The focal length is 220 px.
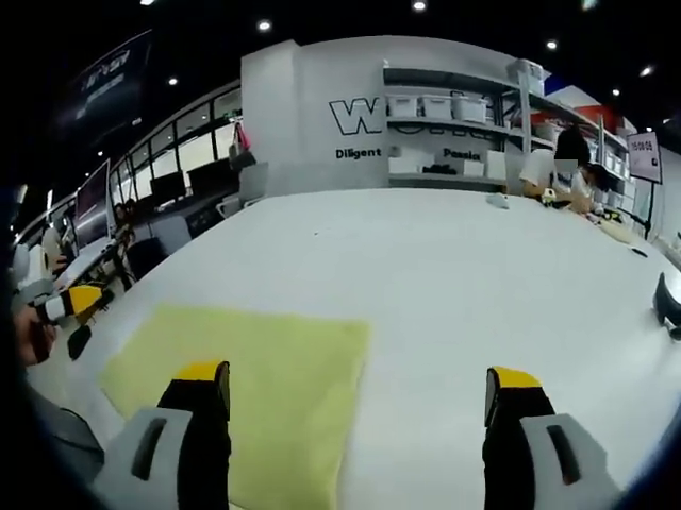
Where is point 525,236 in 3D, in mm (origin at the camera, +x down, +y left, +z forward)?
(-76, -444, 452)

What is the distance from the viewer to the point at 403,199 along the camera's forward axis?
81.2 cm

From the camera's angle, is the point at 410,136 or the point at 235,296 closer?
the point at 235,296

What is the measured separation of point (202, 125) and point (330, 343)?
4.395 m

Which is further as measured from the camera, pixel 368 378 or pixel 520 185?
pixel 520 185

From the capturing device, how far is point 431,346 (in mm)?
216

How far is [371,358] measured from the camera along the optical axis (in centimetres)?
21.2

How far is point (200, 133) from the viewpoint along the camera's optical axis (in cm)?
275.5

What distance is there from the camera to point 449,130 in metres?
2.178

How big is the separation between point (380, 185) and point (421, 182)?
0.548m

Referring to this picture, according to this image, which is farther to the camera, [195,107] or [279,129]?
[195,107]

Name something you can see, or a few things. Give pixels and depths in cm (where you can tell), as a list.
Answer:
- person (559,165)
- garment (255,367): 20.5 cm

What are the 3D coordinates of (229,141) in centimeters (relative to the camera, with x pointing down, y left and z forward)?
(-201.6, 200.8, 283.7)

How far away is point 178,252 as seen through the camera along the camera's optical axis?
542mm

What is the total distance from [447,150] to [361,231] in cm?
248.3

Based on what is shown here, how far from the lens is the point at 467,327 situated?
0.232 meters

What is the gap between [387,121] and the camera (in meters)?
1.789

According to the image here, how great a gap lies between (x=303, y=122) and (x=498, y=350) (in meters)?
2.838
